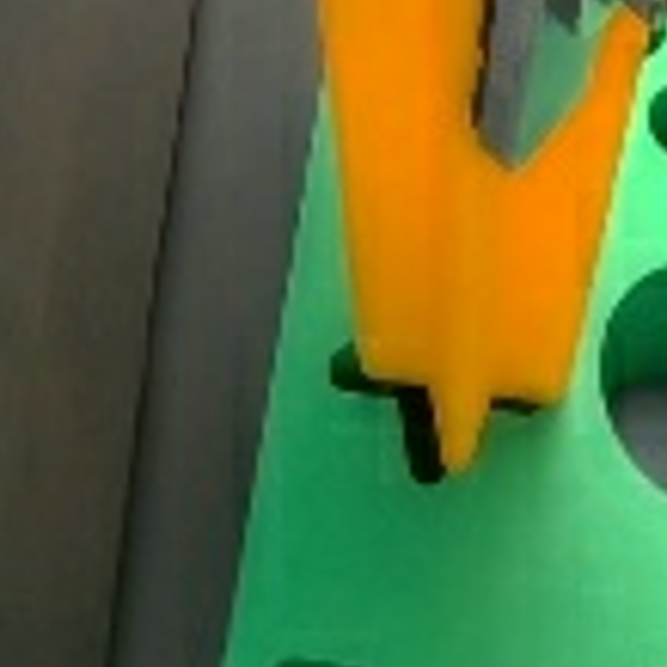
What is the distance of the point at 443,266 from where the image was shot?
0.577 feet

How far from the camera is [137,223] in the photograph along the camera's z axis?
1.063ft

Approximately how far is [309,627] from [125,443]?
0.304 ft

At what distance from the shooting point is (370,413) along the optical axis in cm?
25.1

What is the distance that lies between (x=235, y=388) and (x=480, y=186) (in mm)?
163

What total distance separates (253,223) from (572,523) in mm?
146

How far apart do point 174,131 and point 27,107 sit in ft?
0.187

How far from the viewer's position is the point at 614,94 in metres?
0.150

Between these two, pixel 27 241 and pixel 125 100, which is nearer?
pixel 27 241

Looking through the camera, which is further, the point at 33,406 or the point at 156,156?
the point at 156,156

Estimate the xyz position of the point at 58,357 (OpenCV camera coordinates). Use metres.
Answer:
(-0.082, 0.005, 0.291)

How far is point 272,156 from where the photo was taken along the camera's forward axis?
344mm

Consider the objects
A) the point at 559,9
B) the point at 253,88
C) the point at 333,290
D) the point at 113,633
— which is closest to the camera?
the point at 559,9

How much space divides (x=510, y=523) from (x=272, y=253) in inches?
4.95

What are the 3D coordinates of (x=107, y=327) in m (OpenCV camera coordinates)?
(-0.071, -0.002, 0.305)

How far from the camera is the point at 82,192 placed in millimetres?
312

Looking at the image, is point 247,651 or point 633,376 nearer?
point 247,651

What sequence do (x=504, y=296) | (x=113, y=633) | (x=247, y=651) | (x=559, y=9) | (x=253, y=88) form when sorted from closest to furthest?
(x=559, y=9)
(x=504, y=296)
(x=247, y=651)
(x=113, y=633)
(x=253, y=88)

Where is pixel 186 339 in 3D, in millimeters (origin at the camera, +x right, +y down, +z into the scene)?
(-48, 1, 321)

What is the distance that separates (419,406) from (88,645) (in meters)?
0.107

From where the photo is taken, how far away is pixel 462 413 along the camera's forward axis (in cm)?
20.7

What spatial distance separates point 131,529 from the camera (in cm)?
30.0

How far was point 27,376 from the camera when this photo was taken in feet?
0.931
